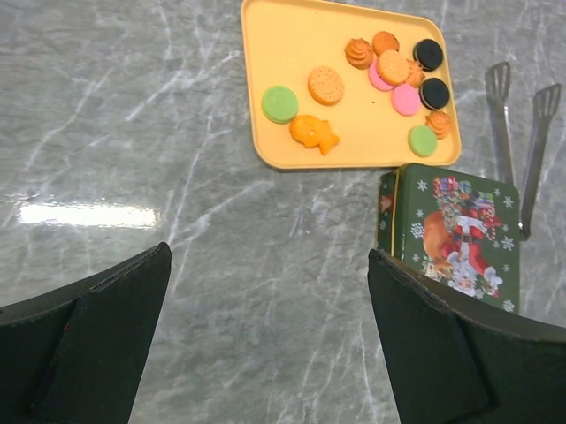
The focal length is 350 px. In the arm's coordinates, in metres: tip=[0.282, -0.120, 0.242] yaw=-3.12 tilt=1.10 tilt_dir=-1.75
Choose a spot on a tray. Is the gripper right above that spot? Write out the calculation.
Tray: at (294, 37)
Going straight down, the gripper lands at: (197, 267)
Error right in the image ~ 0.102 m
Error up in the image ~ 0.289 m
Image right, in the arm's axes = (cos(yaw), sin(yaw)) = (cos(-3.12), sin(-3.12)) = (-1.000, -0.022)
Image up, in the arm's axes = (-sin(yaw), cos(yaw)) = (0.022, -1.000)
Move = error right * image right + error up * image up = 0.102 * (-1.000, -0.022) + 0.289 * (0.022, -1.000) = (-0.096, -0.291) m
Target = tip + move = (0.282, -0.120) + (-0.096, -0.291) = (0.186, -0.411) m
Length of the move = sqrt((-0.096)**2 + (-0.291)**2) = 0.306 m
Lined up (within 0.02 m)? 0.306 >= 0.02, so no
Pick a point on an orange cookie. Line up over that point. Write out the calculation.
Orange cookie: at (325, 84)
Going straight down, the gripper lands at: (197, 267)
Error right in the image ~ 0.142 m
Error up in the image ~ 0.229 m
Image right, in the arm's axes = (cos(yaw), sin(yaw)) = (cos(-3.12), sin(-3.12)) = (-1.000, -0.022)
Image up, in the arm's axes = (-sin(yaw), cos(yaw)) = (0.022, -1.000)
Move = error right * image right + error up * image up = 0.142 * (-1.000, -0.022) + 0.229 * (0.022, -1.000) = (-0.137, -0.232) m
Target = tip + move = (0.282, -0.120) + (-0.137, -0.232) = (0.145, -0.352) m
Length of the move = sqrt((-0.137)**2 + (-0.232)**2) = 0.269 m
Lined up before the move (within 0.02 m)? 0.269 >= 0.02, so no
